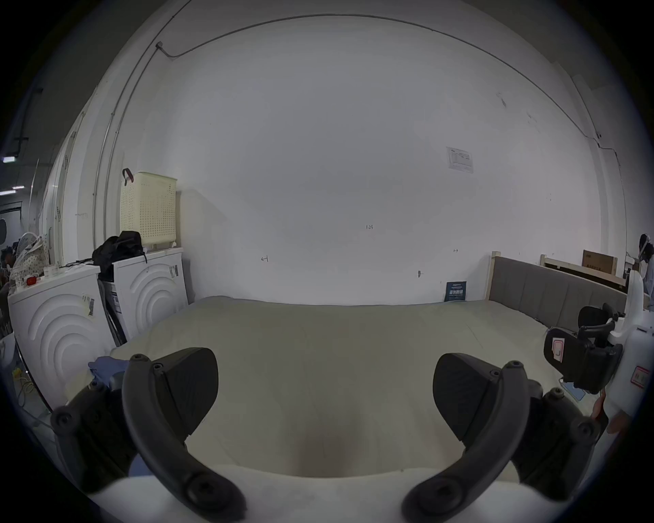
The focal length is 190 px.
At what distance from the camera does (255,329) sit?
786 mm

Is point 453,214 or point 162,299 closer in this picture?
point 162,299

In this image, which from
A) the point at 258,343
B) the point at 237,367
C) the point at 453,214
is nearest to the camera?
the point at 237,367

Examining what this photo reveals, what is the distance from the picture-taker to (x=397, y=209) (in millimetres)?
1070

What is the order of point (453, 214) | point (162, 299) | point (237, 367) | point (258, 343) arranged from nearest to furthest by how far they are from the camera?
point (237, 367) < point (258, 343) < point (162, 299) < point (453, 214)

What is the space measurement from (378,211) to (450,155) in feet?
2.24

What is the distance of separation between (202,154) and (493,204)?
2.12 metres

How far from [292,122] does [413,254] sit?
112.3cm

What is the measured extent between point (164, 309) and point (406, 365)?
50.09 inches

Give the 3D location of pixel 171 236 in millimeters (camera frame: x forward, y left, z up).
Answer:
(1032, 1066, 177)

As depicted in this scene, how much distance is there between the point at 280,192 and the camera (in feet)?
3.54

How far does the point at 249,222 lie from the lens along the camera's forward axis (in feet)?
3.65

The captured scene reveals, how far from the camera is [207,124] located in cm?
99.9

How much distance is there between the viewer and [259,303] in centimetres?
109.0

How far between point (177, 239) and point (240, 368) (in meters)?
1.17

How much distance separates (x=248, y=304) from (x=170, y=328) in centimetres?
47.4

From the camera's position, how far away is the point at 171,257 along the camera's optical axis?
0.95 metres

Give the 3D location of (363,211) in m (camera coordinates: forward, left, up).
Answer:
(1.080, -0.210, 0.291)

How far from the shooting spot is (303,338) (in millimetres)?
731

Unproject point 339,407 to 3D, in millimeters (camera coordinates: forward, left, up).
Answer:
(395, -29, -362)

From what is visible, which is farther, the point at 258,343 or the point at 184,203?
the point at 184,203

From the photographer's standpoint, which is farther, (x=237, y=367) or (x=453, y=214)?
(x=453, y=214)

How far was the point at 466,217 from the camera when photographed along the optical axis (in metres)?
1.05
